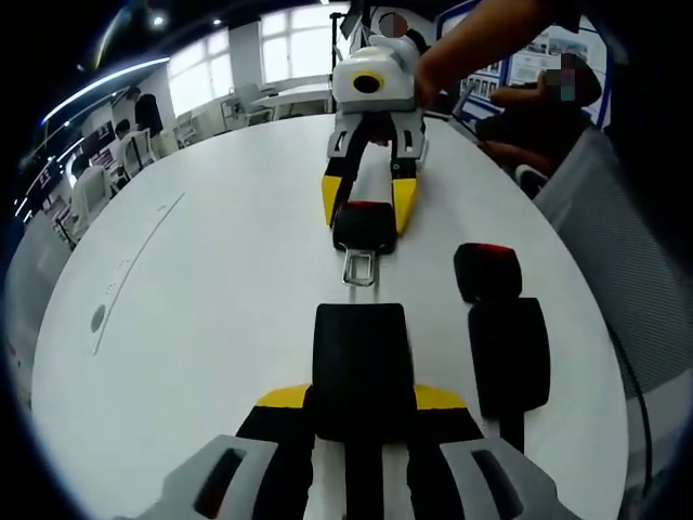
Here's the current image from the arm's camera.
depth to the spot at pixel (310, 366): 13.3 cm
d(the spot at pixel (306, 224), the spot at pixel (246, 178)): 17.4 cm
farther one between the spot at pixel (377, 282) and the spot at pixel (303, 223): The spot at pixel (303, 223)
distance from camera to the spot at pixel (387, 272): 17.9 cm
